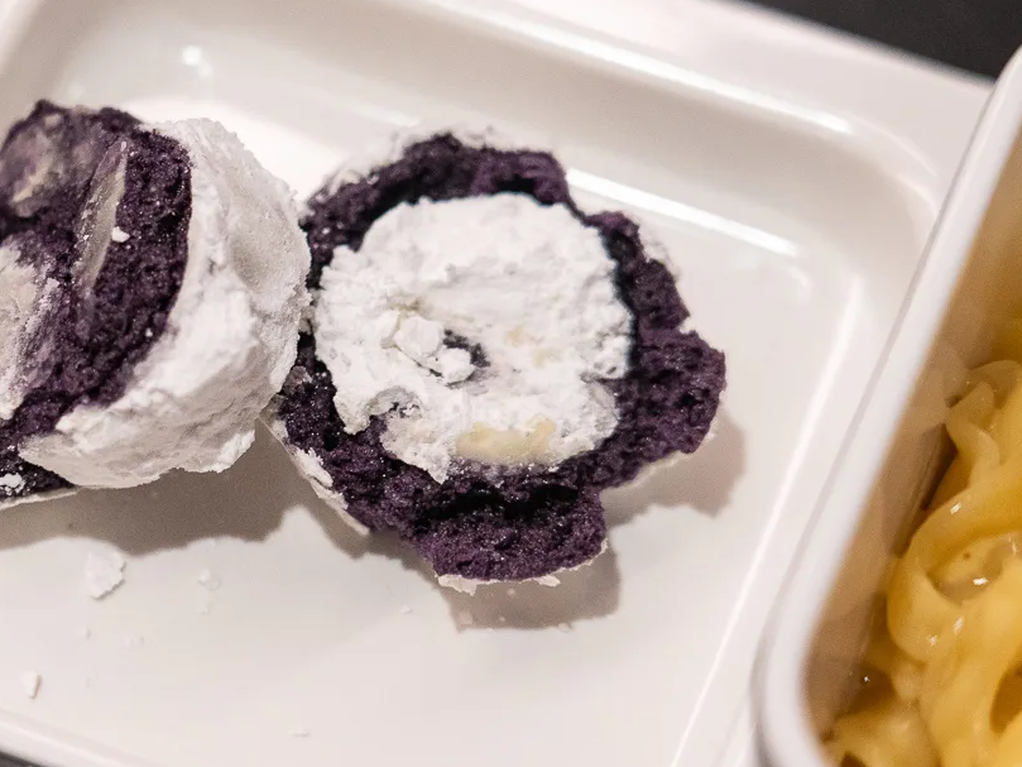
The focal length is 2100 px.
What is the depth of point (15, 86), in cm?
23.6
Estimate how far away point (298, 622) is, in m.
0.220
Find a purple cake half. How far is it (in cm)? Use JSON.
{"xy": [485, 362], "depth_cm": 21.5}
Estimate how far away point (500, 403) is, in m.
0.212
